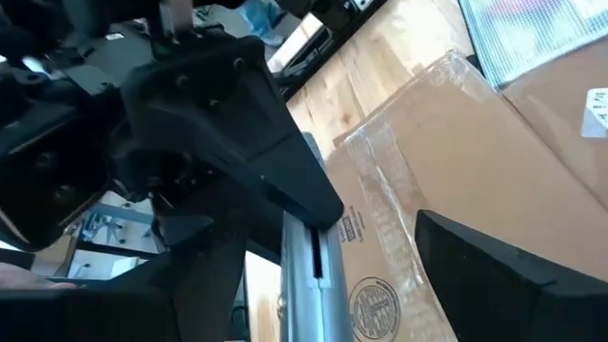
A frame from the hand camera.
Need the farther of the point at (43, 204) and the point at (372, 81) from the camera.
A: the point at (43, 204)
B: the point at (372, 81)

B: the point at (372, 81)

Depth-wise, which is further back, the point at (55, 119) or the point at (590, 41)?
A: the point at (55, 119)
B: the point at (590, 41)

B: the point at (590, 41)

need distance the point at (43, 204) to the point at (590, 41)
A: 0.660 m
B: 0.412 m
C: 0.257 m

B: 0.412 m

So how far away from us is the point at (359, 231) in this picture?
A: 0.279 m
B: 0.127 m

A: 0.279 m

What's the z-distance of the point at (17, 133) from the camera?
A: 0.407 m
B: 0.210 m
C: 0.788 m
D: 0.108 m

D: 0.108 m

